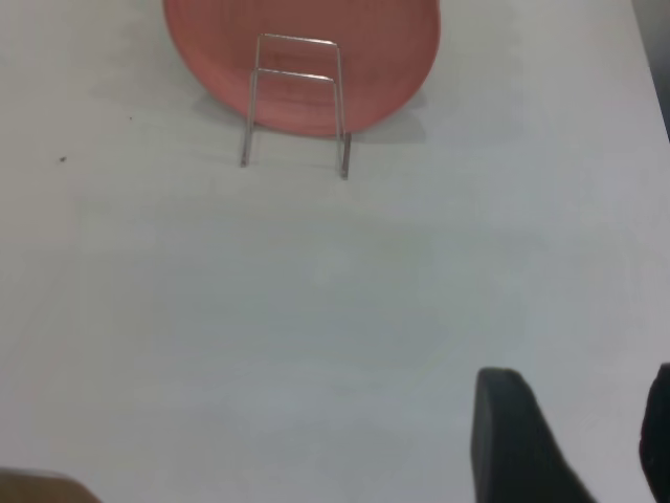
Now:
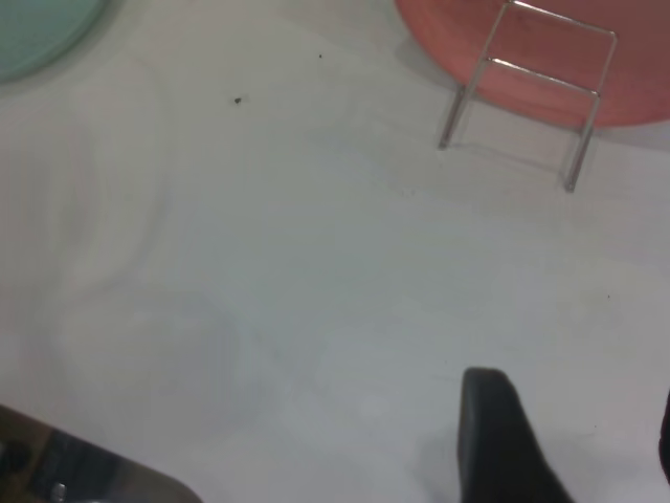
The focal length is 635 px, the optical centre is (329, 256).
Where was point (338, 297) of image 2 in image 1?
[180, 289]
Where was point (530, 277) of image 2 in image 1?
[331, 242]
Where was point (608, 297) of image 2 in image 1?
[390, 244]
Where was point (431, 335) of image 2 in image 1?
[264, 300]
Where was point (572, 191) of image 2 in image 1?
[346, 178]
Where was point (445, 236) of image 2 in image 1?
[259, 226]
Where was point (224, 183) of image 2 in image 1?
[60, 223]
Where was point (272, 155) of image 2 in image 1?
[101, 194]
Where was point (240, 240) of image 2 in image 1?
[82, 264]
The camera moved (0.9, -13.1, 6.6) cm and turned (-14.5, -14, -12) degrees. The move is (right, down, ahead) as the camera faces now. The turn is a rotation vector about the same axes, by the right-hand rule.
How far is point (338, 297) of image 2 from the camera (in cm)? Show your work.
In image 1: (180, 289)
Lens distortion: small
Corrected for the turn = (180, 289) rotated by (14.5, 14, 12) degrees = (349, 113)
Shift in y = 113 - 297 = -184 px
Pixels from centre = 113 - 256 = -143 px
Depth = (focal length × move down - pixels from centre × move ahead) / shift = (635 × (-13.1) - (-143) × 6.6) / (-184) = (-8318.5 - (-943.8)) / (-184) = -7374.7 / (-184) = 40.1 cm
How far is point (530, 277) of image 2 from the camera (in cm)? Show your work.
In image 1: (331, 242)
Lens distortion: small
Corrected for the turn = (331, 242) rotated by (14.5, 14, 12) degrees = (513, 92)
Shift in y = 92 - 277 = -185 px
Pixels from centre = 92 - 256 = -164 px
Depth = (focal length × move down - pixels from centre × move ahead) / shift = (635 × (-13.1) - (-164) × 6.6) / (-185) = (-8318.5 - (-1082.4)) / (-185) = -7236.1 / (-185) = 39.1 cm
